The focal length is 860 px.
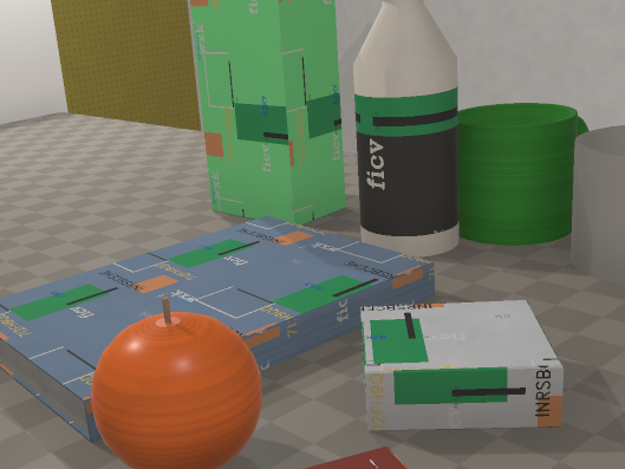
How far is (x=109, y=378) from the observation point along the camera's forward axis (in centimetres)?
32.2

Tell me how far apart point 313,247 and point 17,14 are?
0.878 meters

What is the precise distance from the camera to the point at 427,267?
1.653 feet

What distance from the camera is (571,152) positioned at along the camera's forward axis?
0.586 metres

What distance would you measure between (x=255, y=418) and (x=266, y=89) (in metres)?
0.350

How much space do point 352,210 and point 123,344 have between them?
1.255ft

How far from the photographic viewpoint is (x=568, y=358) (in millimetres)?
430

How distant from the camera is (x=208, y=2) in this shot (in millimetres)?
653

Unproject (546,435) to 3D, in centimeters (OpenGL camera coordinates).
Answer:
(9.6, -8.3, -36.5)

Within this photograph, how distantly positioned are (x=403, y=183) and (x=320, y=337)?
14.8cm

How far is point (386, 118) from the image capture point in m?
0.554

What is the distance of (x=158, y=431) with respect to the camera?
313mm

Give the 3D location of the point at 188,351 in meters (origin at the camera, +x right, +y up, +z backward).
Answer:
(-0.047, -0.044, -0.322)

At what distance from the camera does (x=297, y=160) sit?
25.49 inches

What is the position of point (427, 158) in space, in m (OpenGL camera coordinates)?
(0.073, 0.048, -0.560)

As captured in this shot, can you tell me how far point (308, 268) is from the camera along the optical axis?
51.0 centimetres
